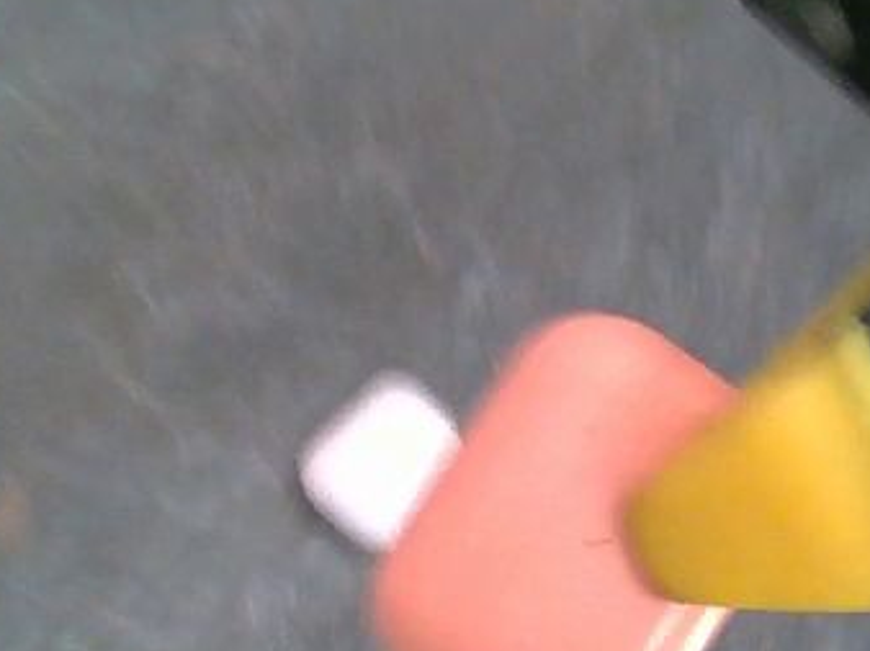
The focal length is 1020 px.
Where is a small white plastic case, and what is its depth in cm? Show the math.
Pixel: (369, 469)
Edges: (329, 518), (433, 397)
Span in pixels = √((433 − 329)² + (518 − 397)²) = 160 px
Actual span ≈ 6.0 cm
Depth = focal length × actual span ÷ span in pixels = 1020 × 6.0 ÷ 160 = 38.2 cm
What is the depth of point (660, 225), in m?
0.471
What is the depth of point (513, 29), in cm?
49.0
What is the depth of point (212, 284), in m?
0.385
